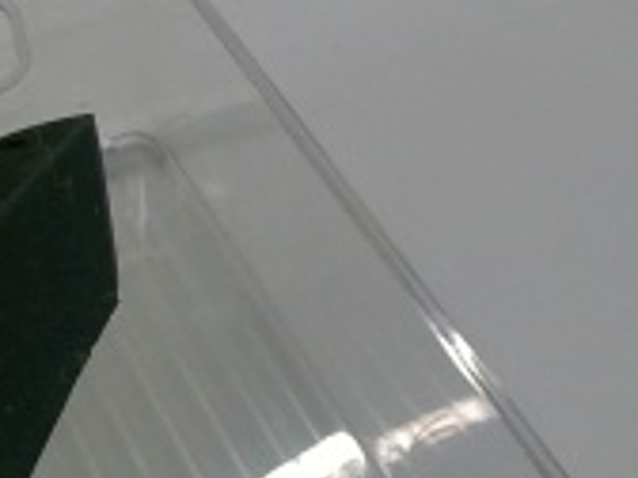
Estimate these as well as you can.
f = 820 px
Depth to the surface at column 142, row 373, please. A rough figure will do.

21 cm

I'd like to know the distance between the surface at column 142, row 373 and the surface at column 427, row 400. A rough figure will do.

7 cm

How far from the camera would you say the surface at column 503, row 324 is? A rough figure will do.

23 cm

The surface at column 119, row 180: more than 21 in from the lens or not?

no

